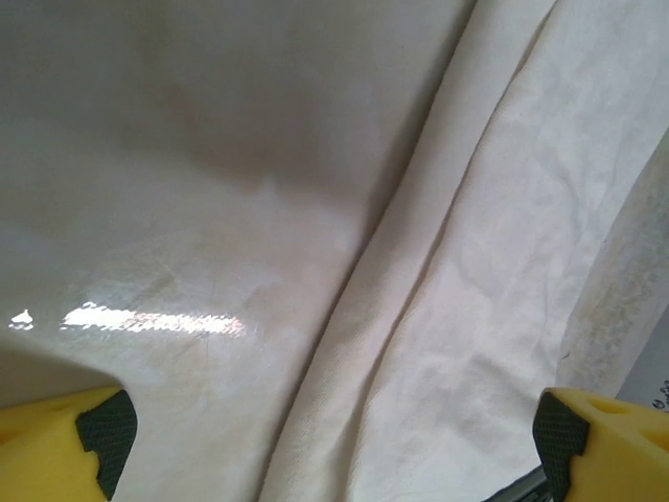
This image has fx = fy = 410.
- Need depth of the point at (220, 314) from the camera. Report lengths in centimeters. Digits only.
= 10.0
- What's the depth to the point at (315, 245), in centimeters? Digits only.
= 11.0
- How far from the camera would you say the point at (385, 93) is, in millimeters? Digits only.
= 106
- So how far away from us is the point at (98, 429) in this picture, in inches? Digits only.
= 3.3
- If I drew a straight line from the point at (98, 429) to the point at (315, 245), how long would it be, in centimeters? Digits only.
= 6.4
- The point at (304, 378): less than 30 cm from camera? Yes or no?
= yes
